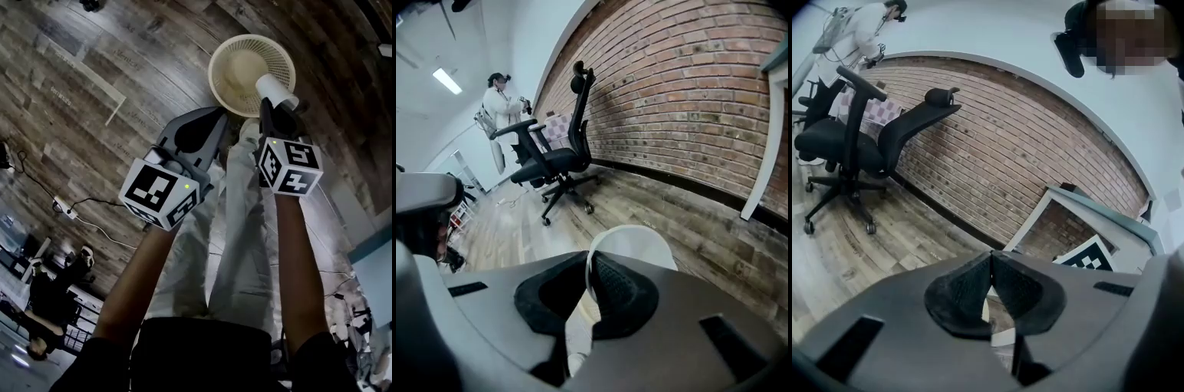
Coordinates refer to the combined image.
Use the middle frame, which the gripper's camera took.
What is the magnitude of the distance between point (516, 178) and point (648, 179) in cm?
103.8

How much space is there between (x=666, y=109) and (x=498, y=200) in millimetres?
2869

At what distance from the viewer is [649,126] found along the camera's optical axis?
674 millimetres

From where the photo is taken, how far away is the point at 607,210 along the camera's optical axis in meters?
0.841

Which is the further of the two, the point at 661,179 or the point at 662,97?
the point at 661,179

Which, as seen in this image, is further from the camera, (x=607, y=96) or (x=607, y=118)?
(x=607, y=118)

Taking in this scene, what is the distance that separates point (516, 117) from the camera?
3.228ft

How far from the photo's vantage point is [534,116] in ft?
9.375

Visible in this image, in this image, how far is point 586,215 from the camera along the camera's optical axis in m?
0.873

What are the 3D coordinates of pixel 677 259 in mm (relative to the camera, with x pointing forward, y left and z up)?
(426, -395, -295)

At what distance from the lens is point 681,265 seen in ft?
1.305

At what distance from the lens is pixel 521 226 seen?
1048 millimetres

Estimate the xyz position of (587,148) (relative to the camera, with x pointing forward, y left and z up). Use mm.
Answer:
(848, 32, 363)

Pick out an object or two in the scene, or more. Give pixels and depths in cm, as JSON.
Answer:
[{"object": "white coat", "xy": [502, 108], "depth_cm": 80.8}]

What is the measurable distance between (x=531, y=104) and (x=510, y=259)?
2.971 metres

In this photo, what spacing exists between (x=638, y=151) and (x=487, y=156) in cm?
408.4

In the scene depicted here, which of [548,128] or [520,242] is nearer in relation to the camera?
[520,242]

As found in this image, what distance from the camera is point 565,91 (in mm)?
1127
